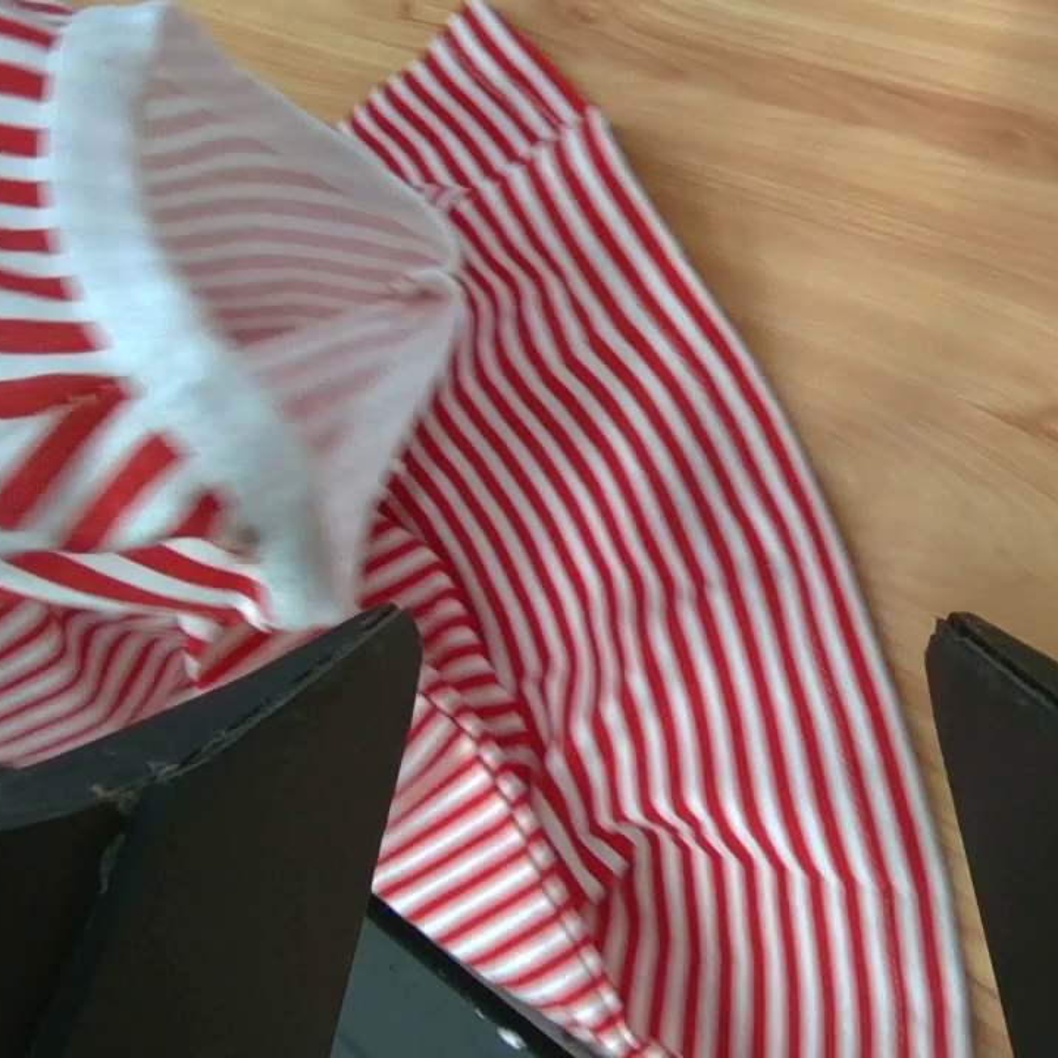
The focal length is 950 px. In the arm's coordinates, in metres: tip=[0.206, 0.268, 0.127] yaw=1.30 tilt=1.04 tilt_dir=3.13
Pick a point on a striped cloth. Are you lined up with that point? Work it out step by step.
Striped cloth: at (660, 847)
Going straight down, the gripper lands at: (847, 630)
Gap right in the picture ≈ -0.057 m
Gap up in the picture ≈ -0.061 m
Picture right, in the arm's axes = (cos(yaw), sin(yaw)) = (cos(1.30), sin(1.30)) = (0.267, 0.964)
Picture up, in the arm's axes = (-sin(yaw), cos(yaw)) = (-0.964, 0.267)
Move = gap right · picture right + gap up · picture up = -0.057 · (0.267, 0.964) + (-0.061) · (-0.964, 0.267) = (0.044, -0.071) m
New position = tip + move = (0.206, 0.268) + (0.044, -0.071) = (0.250, 0.197) m
Length of the move = √(0.044² + (-0.071)²) = 0.084 m
Lined up (within 0.02 m)? 0.084 ≥ 0.02, so no
